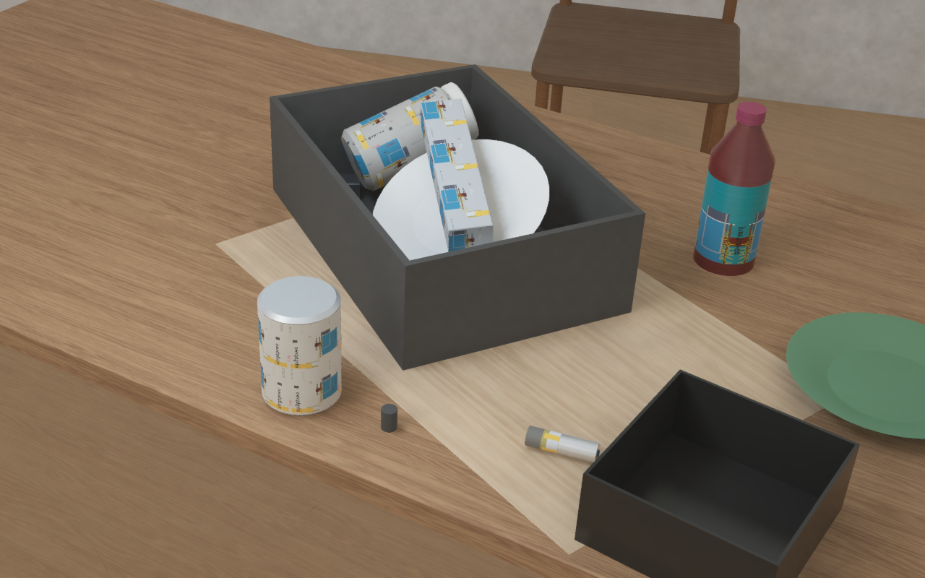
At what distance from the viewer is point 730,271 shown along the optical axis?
140.7cm

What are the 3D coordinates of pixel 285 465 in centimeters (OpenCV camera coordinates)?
(-15.9, 15.9, 116.1)

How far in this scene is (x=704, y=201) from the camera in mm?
1393

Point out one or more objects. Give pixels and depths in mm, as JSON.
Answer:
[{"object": "can", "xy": [300, 345], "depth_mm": 1130}, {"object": "jar", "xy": [395, 137], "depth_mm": 1437}]

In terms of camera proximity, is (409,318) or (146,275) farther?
(146,275)

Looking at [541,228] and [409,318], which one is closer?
[409,318]

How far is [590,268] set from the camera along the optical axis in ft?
4.208

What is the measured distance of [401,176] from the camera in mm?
1395

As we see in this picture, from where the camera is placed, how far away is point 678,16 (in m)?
3.009

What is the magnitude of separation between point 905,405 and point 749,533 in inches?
10.05

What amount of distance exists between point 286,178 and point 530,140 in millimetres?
279

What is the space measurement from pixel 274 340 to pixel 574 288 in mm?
320

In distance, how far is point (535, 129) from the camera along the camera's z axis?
4.709 ft

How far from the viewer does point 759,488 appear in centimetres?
112.2

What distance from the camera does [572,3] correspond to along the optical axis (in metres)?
3.047

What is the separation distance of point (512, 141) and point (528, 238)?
294mm

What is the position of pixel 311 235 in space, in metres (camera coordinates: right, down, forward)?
(-0.167, -0.059, 1.423)

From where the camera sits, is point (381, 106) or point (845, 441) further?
point (381, 106)
